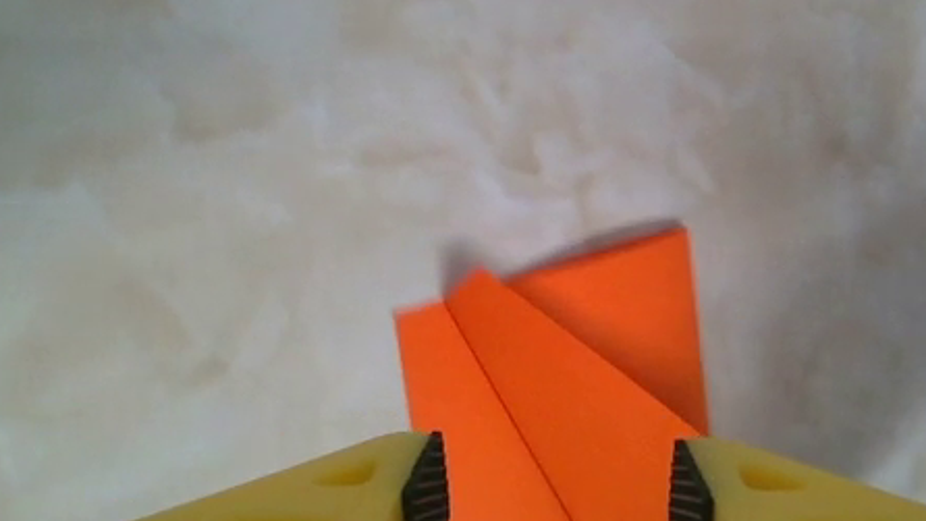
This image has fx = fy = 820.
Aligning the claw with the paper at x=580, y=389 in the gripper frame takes 0.5cm right and 5.5cm down.
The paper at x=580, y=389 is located 9.7cm from the end effector's fingertips.
